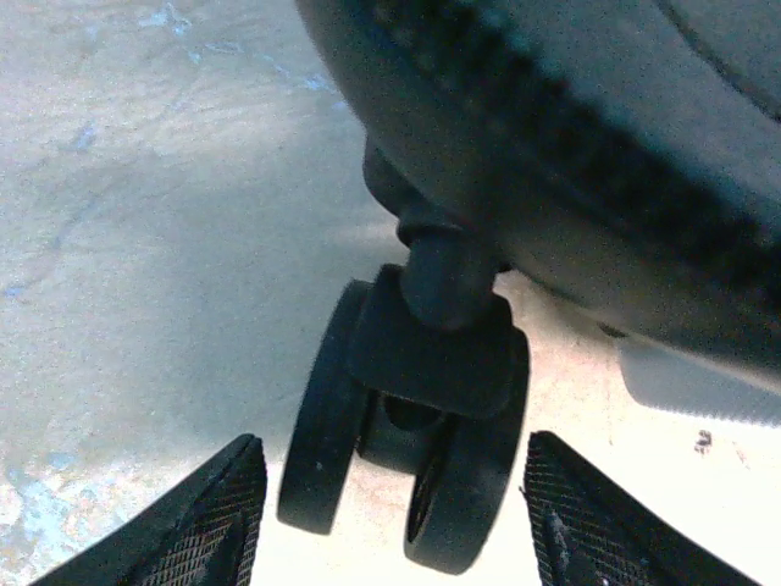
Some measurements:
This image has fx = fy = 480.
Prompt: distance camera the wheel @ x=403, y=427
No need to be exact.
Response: Close to 9 cm.

